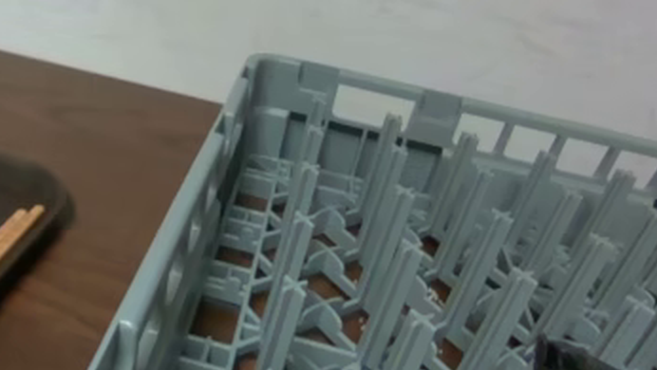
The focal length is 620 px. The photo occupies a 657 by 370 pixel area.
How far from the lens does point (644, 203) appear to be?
1.604 feet

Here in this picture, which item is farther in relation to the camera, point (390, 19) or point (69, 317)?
point (390, 19)

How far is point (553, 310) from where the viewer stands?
1.296ft

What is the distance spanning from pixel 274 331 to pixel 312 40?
0.380 m

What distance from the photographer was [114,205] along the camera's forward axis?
1.375 feet

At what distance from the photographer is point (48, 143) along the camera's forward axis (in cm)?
46.6

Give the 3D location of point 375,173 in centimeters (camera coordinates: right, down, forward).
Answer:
(3.2, -0.9, 46.8)

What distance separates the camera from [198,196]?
0.908ft

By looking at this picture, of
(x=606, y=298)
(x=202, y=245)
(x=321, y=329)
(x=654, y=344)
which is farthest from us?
(x=606, y=298)

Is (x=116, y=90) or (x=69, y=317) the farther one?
(x=116, y=90)

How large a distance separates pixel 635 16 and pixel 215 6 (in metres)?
0.358

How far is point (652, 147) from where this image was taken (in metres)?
0.491

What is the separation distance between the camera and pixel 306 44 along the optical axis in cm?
58.6

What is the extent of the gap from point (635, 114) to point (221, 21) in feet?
1.248

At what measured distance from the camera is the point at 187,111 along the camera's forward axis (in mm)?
584

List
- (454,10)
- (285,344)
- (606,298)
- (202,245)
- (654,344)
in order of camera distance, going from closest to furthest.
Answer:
(285,344), (202,245), (654,344), (606,298), (454,10)

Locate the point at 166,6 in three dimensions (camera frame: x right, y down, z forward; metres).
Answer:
(-0.157, -0.173, 0.576)

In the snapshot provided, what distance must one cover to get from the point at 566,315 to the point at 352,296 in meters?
0.122

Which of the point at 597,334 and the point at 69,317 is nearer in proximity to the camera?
the point at 69,317

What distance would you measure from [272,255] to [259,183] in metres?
0.078

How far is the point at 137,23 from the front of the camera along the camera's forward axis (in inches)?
23.00

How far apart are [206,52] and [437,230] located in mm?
281

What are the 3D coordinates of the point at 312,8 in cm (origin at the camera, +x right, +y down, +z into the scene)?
(-1.7, -16.2, 56.9)
